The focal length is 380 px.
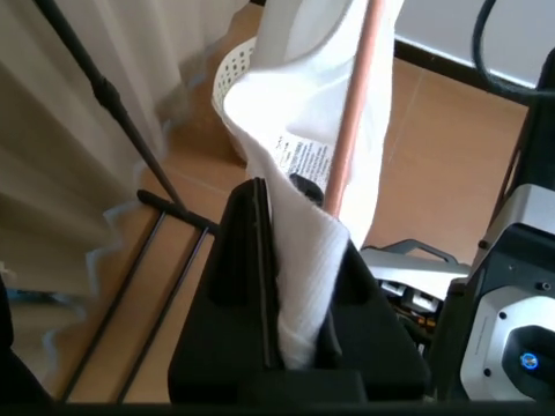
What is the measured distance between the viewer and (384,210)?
1392 millimetres

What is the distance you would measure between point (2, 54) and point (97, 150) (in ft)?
1.318

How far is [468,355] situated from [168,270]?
103.8 centimetres

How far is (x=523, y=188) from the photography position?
44.8 cm

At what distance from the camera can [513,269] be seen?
0.448m

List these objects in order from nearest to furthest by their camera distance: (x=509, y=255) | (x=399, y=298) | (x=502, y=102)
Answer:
(x=509, y=255), (x=399, y=298), (x=502, y=102)

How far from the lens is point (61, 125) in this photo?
2.525 ft

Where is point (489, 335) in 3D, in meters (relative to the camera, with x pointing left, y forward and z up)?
(-0.220, 0.409, -0.134)

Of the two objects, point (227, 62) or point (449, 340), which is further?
point (227, 62)

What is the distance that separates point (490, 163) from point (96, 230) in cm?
141.8

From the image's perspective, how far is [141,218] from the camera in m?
1.317

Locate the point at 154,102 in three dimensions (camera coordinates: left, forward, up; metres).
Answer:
(0.385, 1.141, 0.330)

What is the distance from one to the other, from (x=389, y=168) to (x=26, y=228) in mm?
1184

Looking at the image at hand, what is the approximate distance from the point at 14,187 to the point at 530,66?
5.307 feet

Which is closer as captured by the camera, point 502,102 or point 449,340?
point 449,340

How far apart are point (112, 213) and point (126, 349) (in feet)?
1.524

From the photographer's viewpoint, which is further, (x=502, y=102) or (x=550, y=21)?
(x=502, y=102)

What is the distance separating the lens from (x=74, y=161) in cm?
89.0

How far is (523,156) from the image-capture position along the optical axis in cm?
46.5

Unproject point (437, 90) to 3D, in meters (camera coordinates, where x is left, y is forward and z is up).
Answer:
(-0.629, 1.542, 0.466)

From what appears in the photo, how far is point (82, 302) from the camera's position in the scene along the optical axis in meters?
1.218

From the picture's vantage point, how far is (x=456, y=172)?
4.761ft

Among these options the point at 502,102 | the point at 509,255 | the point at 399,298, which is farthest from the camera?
the point at 502,102
